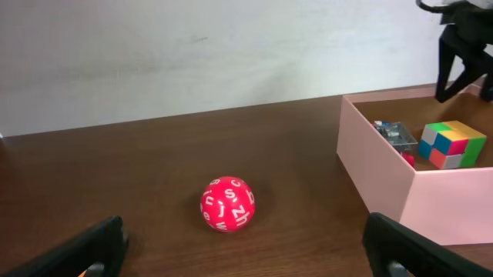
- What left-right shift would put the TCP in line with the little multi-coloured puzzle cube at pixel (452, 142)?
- Probably 28.1 cm right.
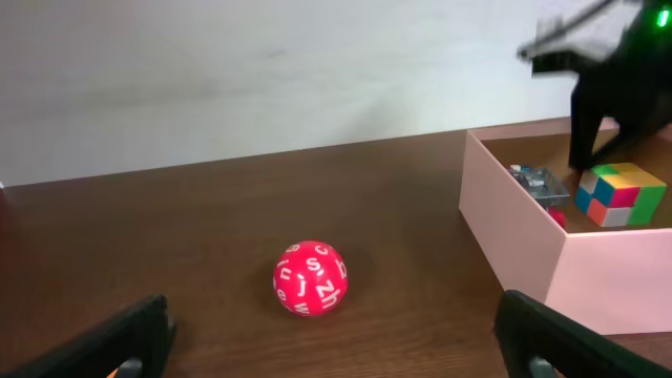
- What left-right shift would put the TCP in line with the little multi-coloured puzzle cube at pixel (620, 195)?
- Probably 28.7 cm right.
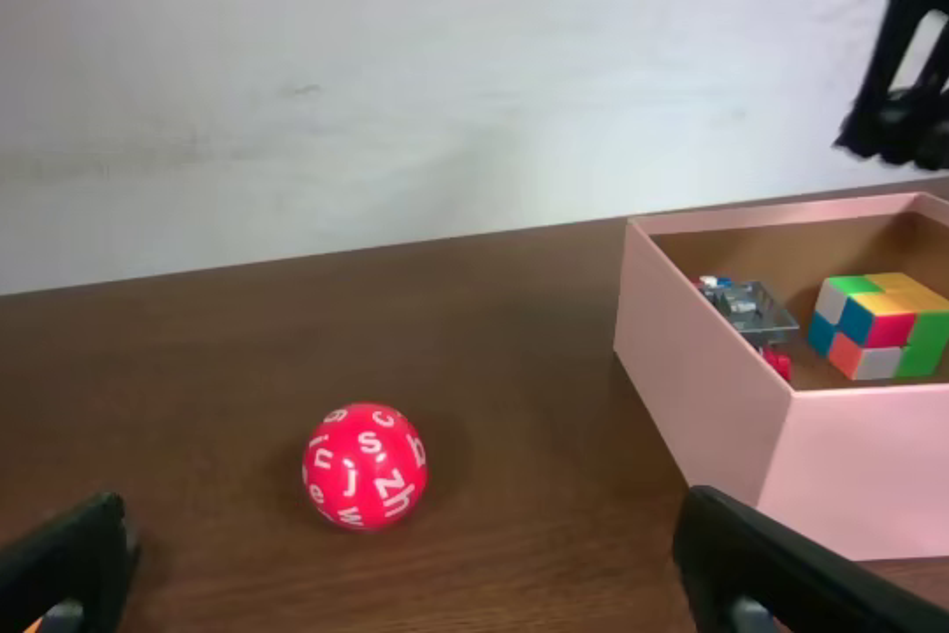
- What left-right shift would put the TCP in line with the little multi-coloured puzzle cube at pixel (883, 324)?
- Probably 28.6 cm right.
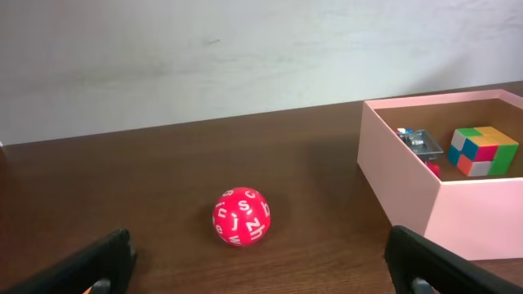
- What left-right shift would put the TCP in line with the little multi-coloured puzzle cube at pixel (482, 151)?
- Probably 28.6 cm right.
